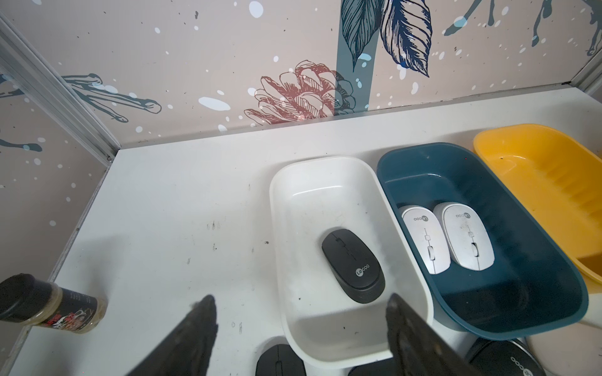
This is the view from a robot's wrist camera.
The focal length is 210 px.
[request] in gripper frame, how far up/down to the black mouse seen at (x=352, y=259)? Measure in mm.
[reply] The gripper's vertical error to the black mouse seen at (x=352, y=259), expressed in its own frame, is 126 mm down.
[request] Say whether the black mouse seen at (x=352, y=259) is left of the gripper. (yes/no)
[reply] No
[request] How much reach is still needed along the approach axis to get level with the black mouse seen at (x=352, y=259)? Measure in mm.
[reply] To be level with the black mouse seen at (x=352, y=259), the gripper must still advance 149 mm.
